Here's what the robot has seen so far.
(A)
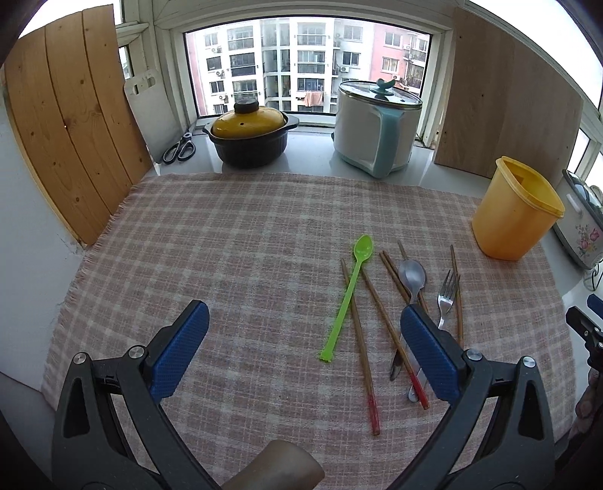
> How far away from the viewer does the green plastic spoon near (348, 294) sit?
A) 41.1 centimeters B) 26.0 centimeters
B
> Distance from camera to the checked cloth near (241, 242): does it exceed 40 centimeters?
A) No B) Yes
A
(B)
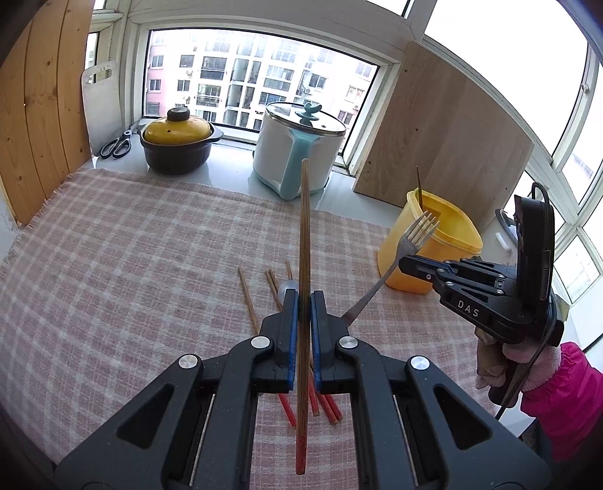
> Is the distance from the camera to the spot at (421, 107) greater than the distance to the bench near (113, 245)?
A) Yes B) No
A
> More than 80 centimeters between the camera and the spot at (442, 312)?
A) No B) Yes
A
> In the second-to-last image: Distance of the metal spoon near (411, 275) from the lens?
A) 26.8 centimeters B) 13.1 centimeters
A
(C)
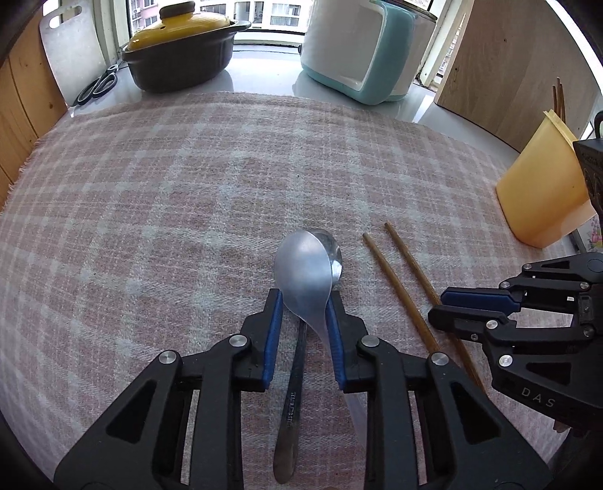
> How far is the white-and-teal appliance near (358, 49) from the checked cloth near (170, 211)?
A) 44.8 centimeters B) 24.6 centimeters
B
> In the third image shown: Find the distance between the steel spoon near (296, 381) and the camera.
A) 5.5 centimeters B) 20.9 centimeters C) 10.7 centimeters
C
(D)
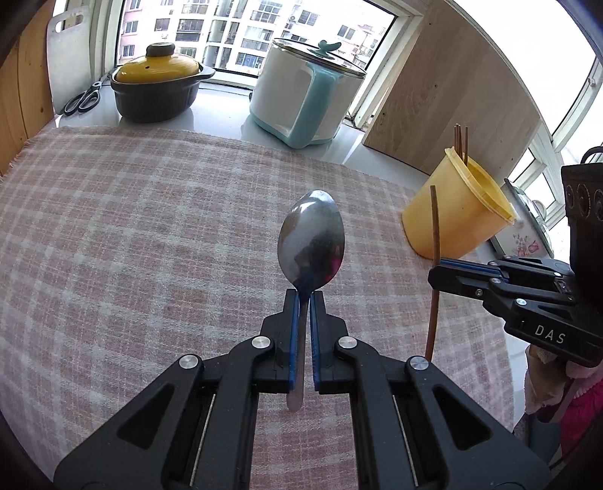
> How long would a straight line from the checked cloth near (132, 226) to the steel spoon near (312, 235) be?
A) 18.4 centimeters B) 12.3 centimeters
A
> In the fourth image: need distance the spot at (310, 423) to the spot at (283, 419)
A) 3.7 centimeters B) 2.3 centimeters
B
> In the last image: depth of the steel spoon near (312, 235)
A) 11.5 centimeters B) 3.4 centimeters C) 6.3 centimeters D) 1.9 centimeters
A
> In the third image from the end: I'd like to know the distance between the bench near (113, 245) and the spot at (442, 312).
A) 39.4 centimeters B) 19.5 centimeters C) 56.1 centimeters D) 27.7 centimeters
C
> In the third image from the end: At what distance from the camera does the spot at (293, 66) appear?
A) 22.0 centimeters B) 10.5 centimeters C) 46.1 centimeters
C
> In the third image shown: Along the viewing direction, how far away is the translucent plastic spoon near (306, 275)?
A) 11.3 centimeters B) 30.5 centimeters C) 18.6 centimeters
A
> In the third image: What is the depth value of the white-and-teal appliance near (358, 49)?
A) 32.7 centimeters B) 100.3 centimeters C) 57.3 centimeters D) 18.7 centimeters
D
